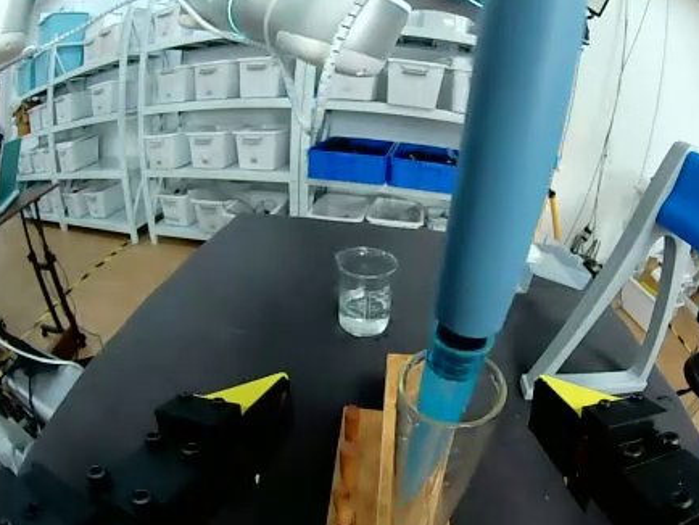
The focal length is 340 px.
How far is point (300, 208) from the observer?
6.260 feet

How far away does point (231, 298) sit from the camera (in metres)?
0.428

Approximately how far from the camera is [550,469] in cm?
21.1

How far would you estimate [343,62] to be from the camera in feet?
0.877

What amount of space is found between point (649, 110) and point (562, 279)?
2527mm

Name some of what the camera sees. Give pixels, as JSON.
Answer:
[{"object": "clear test tube", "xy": [432, 471]}, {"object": "beaker", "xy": [366, 290]}]

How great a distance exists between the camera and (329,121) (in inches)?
84.28

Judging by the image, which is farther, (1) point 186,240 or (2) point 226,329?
(1) point 186,240

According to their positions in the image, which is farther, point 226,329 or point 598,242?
point 598,242

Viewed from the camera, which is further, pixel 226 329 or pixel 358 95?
pixel 358 95

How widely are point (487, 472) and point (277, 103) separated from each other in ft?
6.015

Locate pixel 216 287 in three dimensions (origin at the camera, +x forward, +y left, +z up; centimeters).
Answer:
(44.7, 18.6, -3.4)

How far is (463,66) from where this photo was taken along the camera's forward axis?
4.420ft

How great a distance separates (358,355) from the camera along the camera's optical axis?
13.80 inches

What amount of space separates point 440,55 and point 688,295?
2.717m

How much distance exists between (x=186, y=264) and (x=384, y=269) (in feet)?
1.066

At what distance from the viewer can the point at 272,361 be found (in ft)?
1.105

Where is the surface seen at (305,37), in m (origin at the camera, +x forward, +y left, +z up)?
(0.259, 0.050, 0.201)
